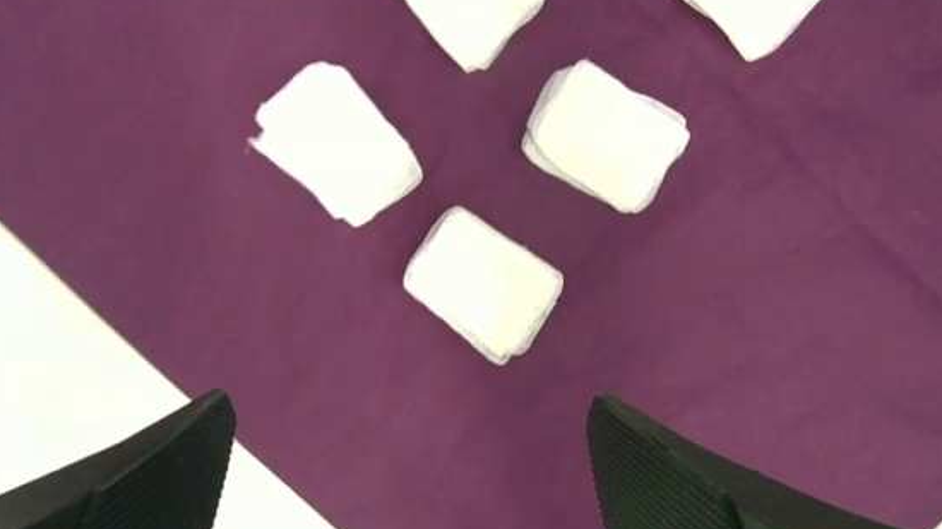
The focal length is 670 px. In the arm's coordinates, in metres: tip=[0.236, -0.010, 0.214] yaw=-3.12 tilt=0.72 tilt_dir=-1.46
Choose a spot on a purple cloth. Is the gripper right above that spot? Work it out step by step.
Purple cloth: pixel (81, 50)
Going straight down, the gripper lands at: (442, 298)
Error right in the image ≈ -0.187 m
Error up in the image ≈ 0.125 m
Image right, in the arm's axes = (cos(yaw), sin(yaw)) = (cos(-3.12), sin(-3.12)) = (-1.000, -0.022)
Image up, in the arm's axes = (-sin(yaw), cos(yaw)) = (0.022, -1.000)
Move = error right * image right + error up * image up = -0.187 * (-1.000, -0.022) + 0.125 * (0.022, -1.000) = (0.190, -0.121) m
New position = tip + move = (0.236, -0.010) + (0.190, -0.121) = (0.426, -0.131) m
Distance to move = sqrt(0.190^2 + (-0.121)^2) = 0.225 m
Lined up (within 0.02 m)? 0.225 >= 0.02, so no
